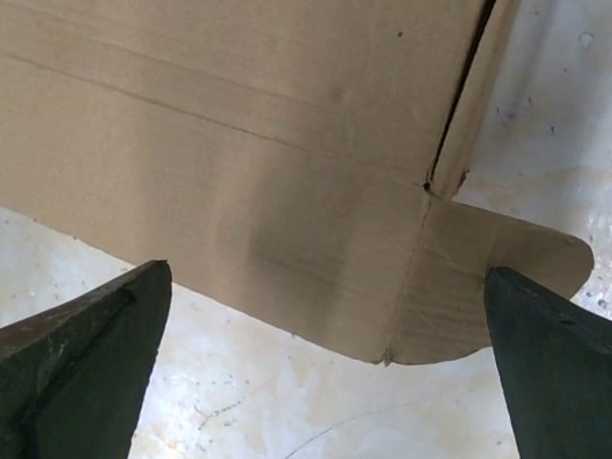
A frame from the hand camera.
- What's the camera's distance to the point at x=184, y=397 in millimetres? No need to be exact.
- 275 mm
- What's the camera's distance to the box at x=199, y=56 in millimetres? No need to be exact.
- 158 mm
- Tell me how far into the scene the point at x=213, y=15 sits, measured from the camera. (in millimetres) No need to be exact.
- 153 mm
- what is distance between the point at x=94, y=382 and the box at x=199, y=56
(in millimetres) No need to be exact.
- 96 mm
- Where along the depth axis is the point at x=454, y=380, counting from the camera in millimetres? No need to be exact.
- 219 mm
